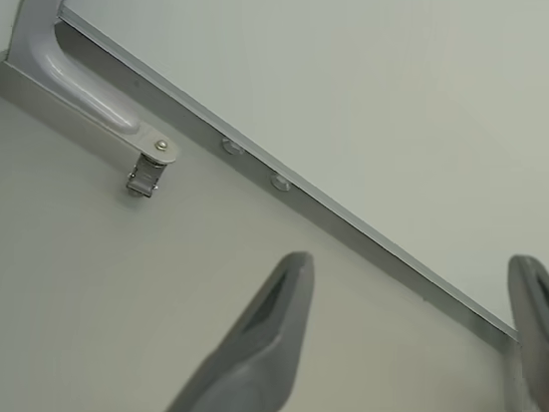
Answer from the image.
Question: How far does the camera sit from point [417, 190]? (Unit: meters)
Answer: approximately 0.72 m

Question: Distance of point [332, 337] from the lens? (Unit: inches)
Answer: approximately 28 in

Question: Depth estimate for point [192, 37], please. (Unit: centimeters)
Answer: approximately 69 cm

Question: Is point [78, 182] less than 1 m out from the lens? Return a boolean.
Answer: true

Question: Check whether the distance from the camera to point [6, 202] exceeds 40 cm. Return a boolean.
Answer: true

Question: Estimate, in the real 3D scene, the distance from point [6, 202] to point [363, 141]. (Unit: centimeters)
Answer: approximately 43 cm

